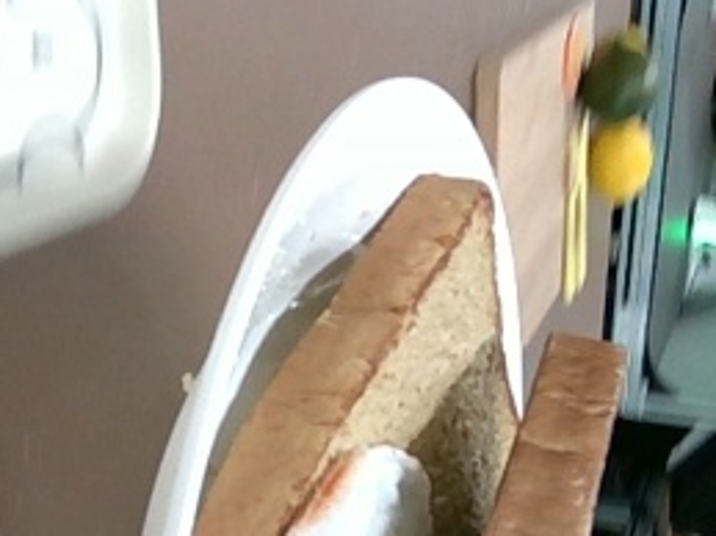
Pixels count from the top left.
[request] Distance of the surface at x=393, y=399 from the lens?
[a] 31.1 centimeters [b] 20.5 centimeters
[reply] b
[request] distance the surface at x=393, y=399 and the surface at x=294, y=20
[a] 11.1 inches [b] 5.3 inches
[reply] a
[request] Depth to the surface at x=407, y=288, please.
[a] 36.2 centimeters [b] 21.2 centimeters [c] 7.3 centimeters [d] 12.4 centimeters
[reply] b
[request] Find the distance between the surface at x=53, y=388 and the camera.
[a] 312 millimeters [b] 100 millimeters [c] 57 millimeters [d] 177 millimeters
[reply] a
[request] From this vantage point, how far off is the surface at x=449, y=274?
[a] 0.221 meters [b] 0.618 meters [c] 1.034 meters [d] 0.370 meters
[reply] a
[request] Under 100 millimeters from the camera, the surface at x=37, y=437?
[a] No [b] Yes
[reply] a
